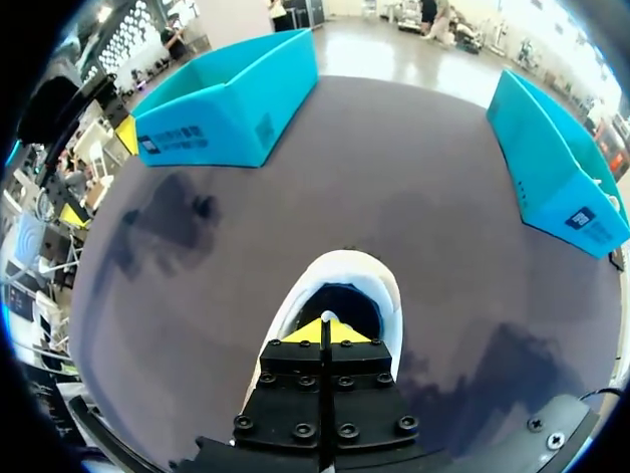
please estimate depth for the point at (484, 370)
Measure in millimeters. 143 mm
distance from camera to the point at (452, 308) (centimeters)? 18.2 cm
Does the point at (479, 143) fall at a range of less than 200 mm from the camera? no
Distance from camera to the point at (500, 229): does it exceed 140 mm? yes
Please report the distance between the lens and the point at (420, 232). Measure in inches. 8.8 in
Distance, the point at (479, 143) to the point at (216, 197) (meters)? 0.457 m
